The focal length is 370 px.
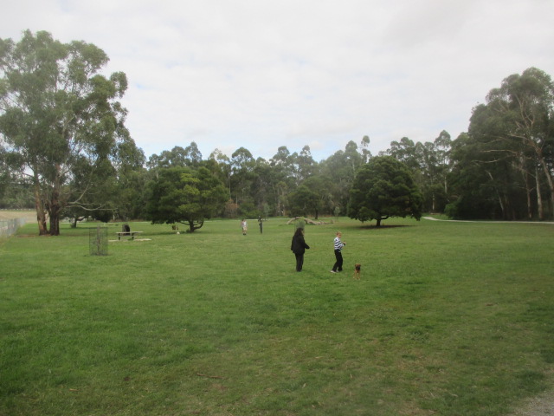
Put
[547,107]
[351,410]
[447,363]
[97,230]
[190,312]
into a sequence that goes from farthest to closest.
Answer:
[547,107] > [97,230] > [190,312] > [447,363] > [351,410]

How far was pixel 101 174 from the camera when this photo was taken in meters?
34.4

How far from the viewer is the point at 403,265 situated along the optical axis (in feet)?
43.8

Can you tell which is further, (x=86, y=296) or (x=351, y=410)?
(x=86, y=296)

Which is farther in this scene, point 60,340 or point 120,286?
point 120,286

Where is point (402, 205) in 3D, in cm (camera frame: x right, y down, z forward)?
(1313, -23, 3916)

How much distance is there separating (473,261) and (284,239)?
14.7 metres

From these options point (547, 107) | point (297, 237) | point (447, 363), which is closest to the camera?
point (447, 363)

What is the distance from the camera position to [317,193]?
69.4 m

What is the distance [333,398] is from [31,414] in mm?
3232

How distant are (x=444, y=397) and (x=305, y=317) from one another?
3.44 meters

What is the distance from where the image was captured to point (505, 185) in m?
44.7

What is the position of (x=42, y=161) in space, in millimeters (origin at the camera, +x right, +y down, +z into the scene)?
(-20244, -4004, 32250)

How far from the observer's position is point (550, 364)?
492 centimetres

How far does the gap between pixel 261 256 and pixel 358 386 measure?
12380mm

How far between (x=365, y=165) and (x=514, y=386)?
4050 cm

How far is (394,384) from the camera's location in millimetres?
4488

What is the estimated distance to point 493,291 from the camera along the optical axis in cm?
903

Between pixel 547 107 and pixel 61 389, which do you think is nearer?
pixel 61 389

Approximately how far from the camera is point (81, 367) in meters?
5.05

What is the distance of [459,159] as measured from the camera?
51000 mm

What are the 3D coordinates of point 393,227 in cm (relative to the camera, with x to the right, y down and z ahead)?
(1212, 203, 3884)

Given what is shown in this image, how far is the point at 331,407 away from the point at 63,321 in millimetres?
5536
